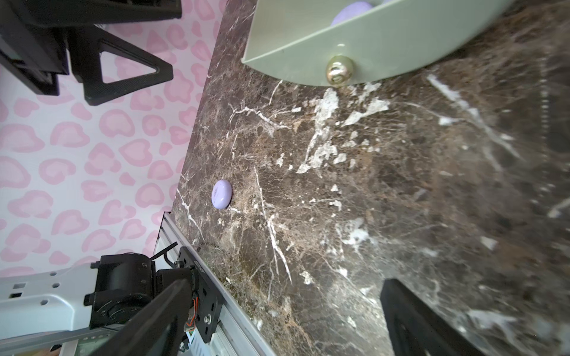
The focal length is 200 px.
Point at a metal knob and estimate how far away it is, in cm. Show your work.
Pixel: (339, 66)
Edges: (326, 71), (353, 71)
Apparent size = 353 - 326 = 27 px
Real size: about 2.2 cm
Distance = focal length * real size / apparent size = 200 * 2.2 / 27 = 16.3 cm
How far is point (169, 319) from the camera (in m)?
0.080
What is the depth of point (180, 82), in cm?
59.2
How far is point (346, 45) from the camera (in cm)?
14.5
